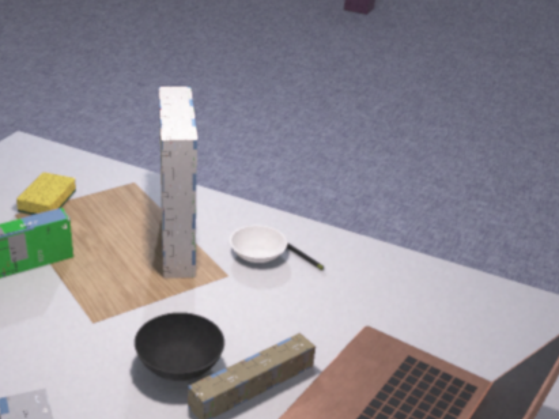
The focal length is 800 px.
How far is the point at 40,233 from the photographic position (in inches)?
52.76

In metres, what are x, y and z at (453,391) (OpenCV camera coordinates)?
(0.252, 0.265, 1.178)

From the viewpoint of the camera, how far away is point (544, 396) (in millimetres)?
942

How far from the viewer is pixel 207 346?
1213mm

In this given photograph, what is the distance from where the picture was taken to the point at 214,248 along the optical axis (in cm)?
146.1

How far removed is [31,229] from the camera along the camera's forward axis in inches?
52.25

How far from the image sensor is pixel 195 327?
1.23 metres

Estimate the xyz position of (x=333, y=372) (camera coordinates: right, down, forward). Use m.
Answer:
(0.081, 0.242, 1.193)

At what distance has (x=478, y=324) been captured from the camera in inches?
52.45

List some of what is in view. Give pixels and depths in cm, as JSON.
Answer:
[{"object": "bowl", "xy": [257, 242], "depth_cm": 147.6}]

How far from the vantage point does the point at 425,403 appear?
1152 mm
